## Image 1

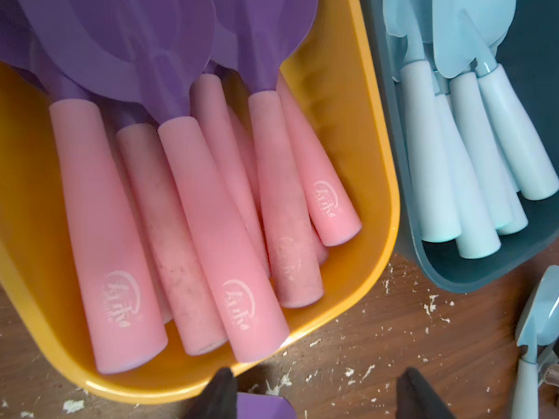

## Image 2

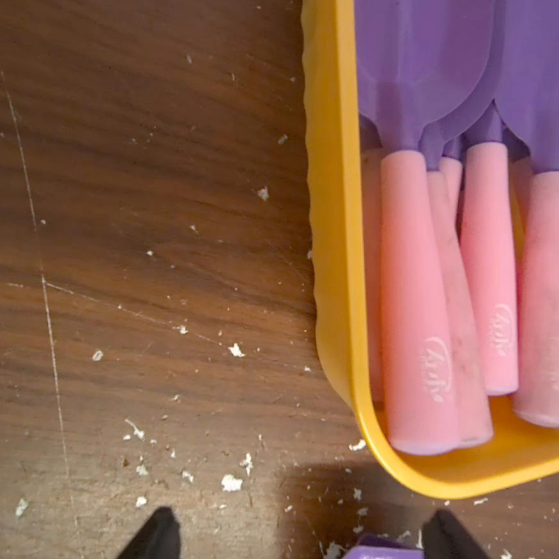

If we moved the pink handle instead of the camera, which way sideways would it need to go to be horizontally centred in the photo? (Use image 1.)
Right
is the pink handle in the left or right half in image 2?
Right
